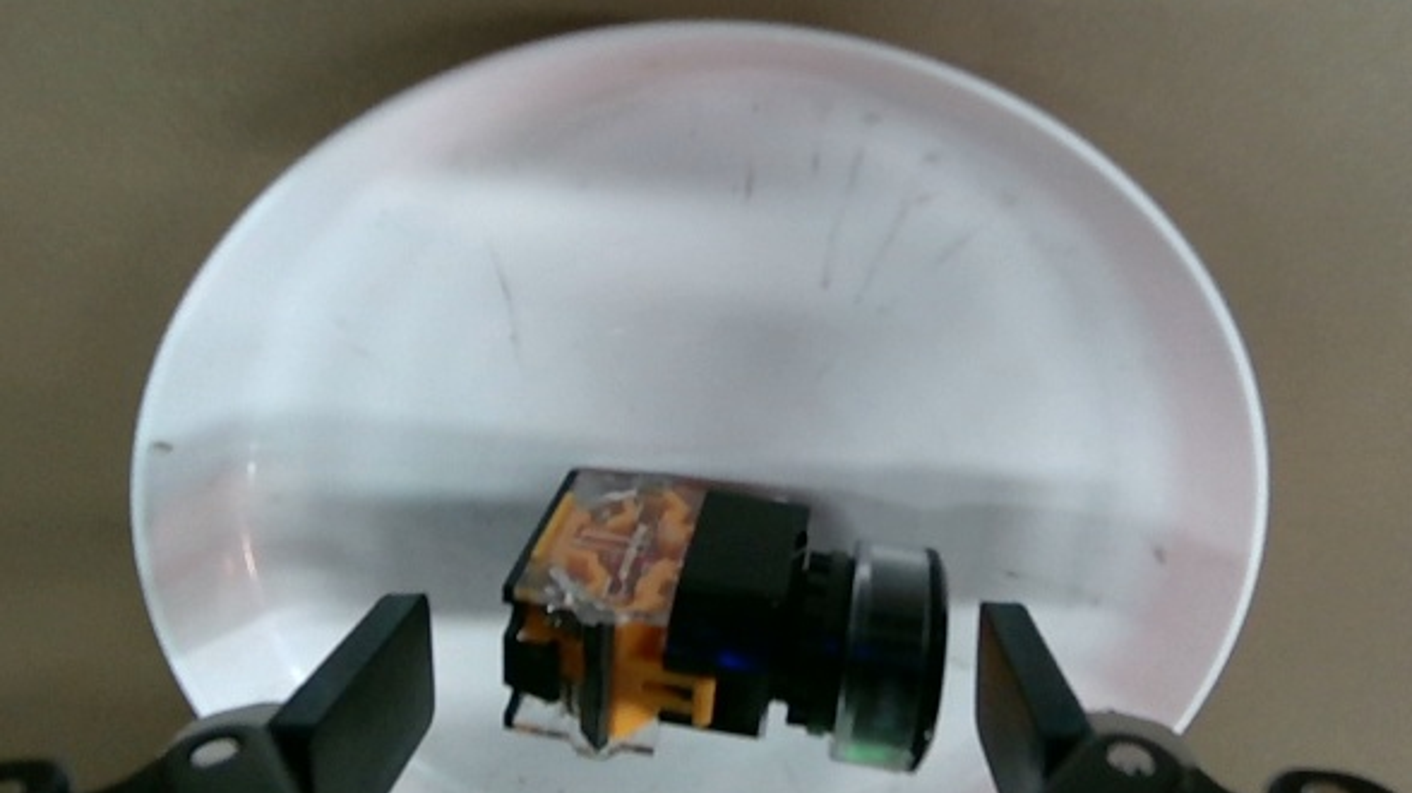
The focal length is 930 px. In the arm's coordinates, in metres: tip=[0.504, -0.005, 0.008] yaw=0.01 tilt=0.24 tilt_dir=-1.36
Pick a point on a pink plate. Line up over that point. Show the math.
Pink plate: at (719, 255)
Spot straight below the gripper: (713, 624)
Offset right in the image: about 0.003 m
Offset up in the image: about 0.065 m
Image right, in the arm's axes = (cos(yaw), sin(yaw)) = (cos(0.01), sin(0.01)) = (1.000, 0.010)
Image up, in the arm's axes = (-sin(yaw), cos(yaw)) = (-0.010, 1.000)
Move = offset right * image right + offset up * image up = 0.003 * (1.000, 0.010) + 0.065 * (-0.010, 1.000) = (0.002, 0.065) m
Target = tip + move = (0.504, -0.005) + (0.002, 0.065) = (0.506, 0.060) m
Length of the move = sqrt(0.002^2 + 0.065^2) = 0.065 m
Lined up before moving (within 0.02 m)? 0.065 >= 0.02, so no
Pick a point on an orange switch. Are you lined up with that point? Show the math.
Orange switch: at (719, 630)
Spot straight below the gripper: (713, 624)
Offset right in the image: about 0.001 m
Offset up in the image: about 0.017 m
Image right, in the arm's axes = (cos(yaw), sin(yaw)) = (cos(0.01), sin(0.01)) = (1.000, 0.010)
Image up, in the arm's axes = (-sin(yaw), cos(yaw)) = (-0.010, 1.000)
Move = offset right * image right + offset up * image up = 0.001 * (1.000, 0.010) + 0.017 * (-0.010, 1.000) = (0.001, 0.017) m
Target = tip + move = (0.504, -0.005) + (0.001, 0.017) = (0.505, 0.012) m
Length of the move = sqrt(0.001^2 + 0.017^2) = 0.017 m
Lined up (within 0.02 m)? 0.017 < 0.02, so yes
